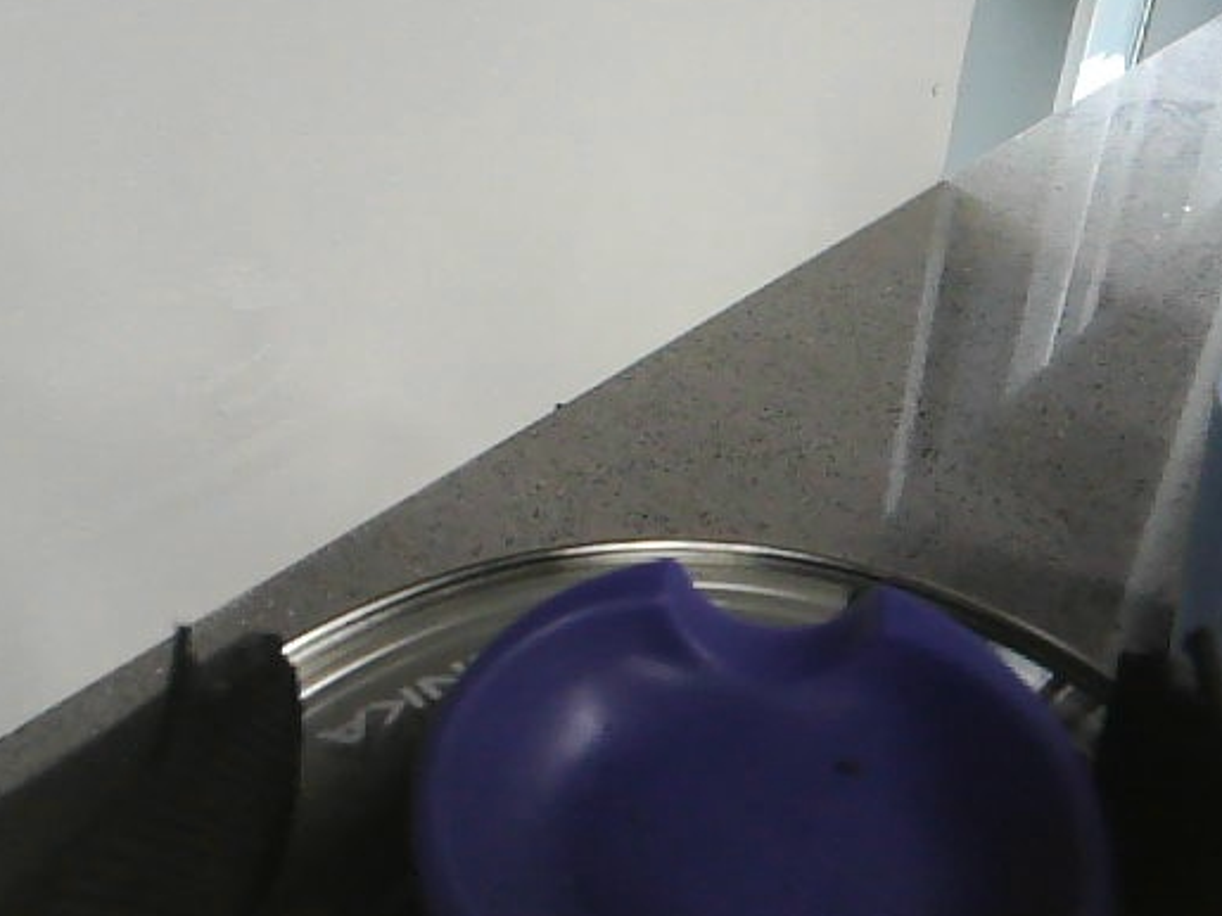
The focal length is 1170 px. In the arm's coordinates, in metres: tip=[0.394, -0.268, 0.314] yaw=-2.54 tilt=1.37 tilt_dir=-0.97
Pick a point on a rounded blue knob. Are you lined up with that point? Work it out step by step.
Rounded blue knob: pixel (755, 808)
Spot straight below the gripper: (704, 724)
Offset right in the picture ≈ 0.005 m
Offset up in the picture ≈ -0.008 m
Picture right, in the arm's axes = (cos(yaw), sin(yaw)) = (cos(-2.54), sin(-2.54)) = (-0.824, -0.566)
Picture up, in the arm's axes = (-sin(yaw), cos(yaw)) = (0.566, -0.824)
Move = offset right × picture right + offset up × picture up = 0.005 × (-0.824, -0.566) + (-0.008) × (0.566, -0.824) = (-0.009, 0.004) m
Goal = tip + move = (0.394, -0.268) + (-0.009, 0.004) = (0.385, -0.264) m
Distance to move = √((-0.009)² + 0.004²) = 0.010 m
Lined up (within 0.02 m)? 0.010 < 0.02, so yes
